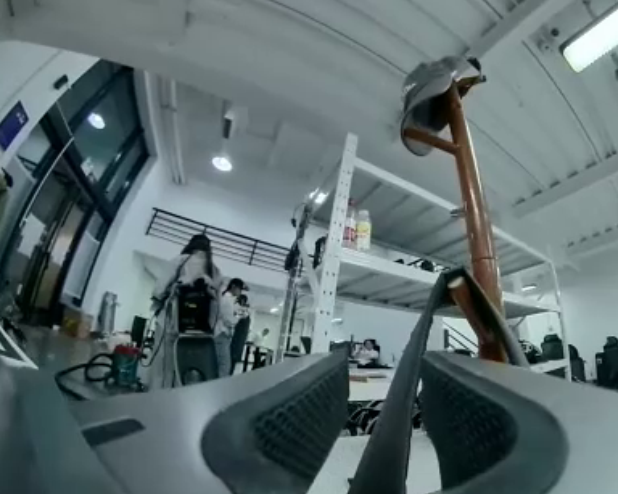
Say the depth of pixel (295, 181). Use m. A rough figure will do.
Maybe 5.8 m.
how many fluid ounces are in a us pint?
16 fluid ounces
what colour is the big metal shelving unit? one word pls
white
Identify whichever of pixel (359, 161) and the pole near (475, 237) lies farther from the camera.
Pixel (359, 161) lies farther out.
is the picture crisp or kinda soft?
it's a bit soft and grainy, especially in the background.
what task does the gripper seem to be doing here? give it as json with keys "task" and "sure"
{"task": "handling a cap on a wooden stand, either hanging it up or taking it off", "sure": false}
